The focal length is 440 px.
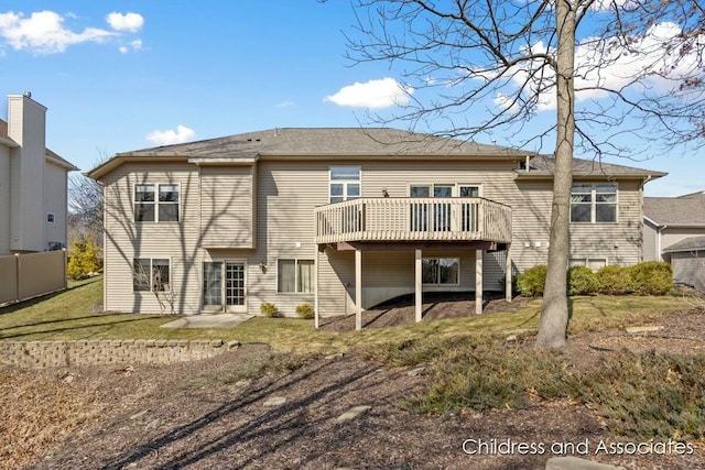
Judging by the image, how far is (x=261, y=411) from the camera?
5.66 metres

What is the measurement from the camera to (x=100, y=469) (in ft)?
15.5

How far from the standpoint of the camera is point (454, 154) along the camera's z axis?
560 inches

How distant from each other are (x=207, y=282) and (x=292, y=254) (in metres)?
2.98

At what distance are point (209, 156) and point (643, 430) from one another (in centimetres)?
1305

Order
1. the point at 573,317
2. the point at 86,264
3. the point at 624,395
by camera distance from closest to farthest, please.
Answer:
1. the point at 624,395
2. the point at 573,317
3. the point at 86,264

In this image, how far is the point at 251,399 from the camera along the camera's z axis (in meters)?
6.27

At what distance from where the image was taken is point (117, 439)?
5.59 meters

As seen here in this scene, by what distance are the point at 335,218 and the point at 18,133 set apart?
14.9 meters

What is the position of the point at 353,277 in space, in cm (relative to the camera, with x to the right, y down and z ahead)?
(2, 142, 1446)

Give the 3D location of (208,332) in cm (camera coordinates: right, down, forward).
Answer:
(-370, 252, 1127)

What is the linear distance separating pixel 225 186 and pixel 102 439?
29.9 feet

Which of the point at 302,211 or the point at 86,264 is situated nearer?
the point at 302,211

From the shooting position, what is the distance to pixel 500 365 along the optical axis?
5543 millimetres

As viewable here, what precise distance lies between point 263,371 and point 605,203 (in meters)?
12.7

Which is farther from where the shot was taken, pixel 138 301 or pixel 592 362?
pixel 138 301

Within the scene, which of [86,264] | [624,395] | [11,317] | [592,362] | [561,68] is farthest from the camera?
[86,264]

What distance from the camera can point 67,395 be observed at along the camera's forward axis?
837 centimetres

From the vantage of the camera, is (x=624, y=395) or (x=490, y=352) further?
(x=490, y=352)

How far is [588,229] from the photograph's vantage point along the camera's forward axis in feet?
48.0

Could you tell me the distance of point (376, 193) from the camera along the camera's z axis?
572 inches

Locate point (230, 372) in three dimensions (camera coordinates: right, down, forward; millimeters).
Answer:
(-2139, 2420, 7699)

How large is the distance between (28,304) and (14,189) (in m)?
6.00
